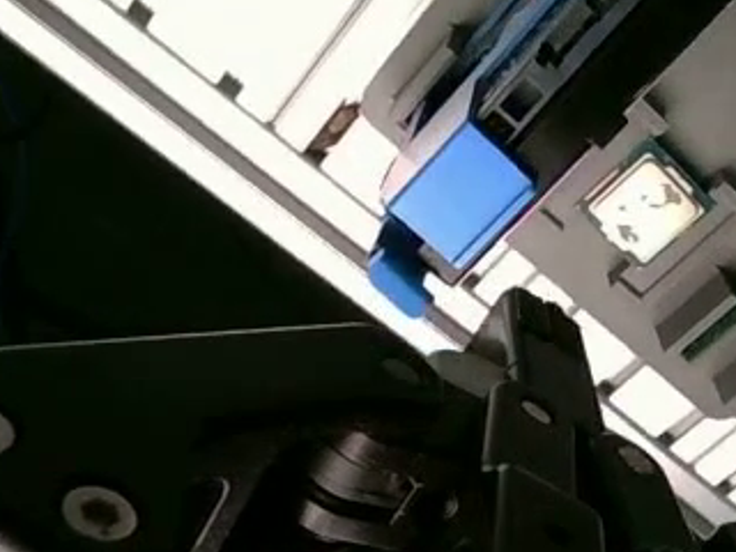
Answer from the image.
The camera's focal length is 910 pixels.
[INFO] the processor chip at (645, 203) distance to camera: 33.9 cm
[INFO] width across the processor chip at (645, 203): 3.5 cm
